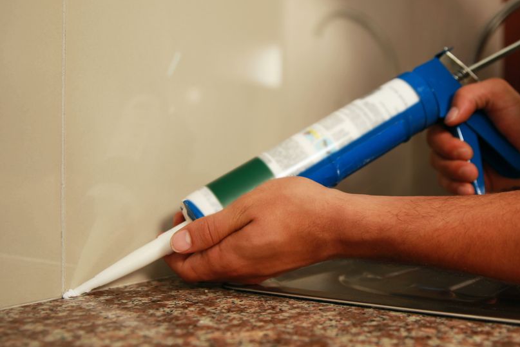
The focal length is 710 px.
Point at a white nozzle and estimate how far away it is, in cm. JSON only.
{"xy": [129, 262], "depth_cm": 51.9}
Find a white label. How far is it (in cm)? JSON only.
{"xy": [339, 128], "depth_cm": 57.8}
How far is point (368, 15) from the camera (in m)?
0.771
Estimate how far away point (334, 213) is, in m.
0.504
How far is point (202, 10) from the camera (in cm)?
60.0
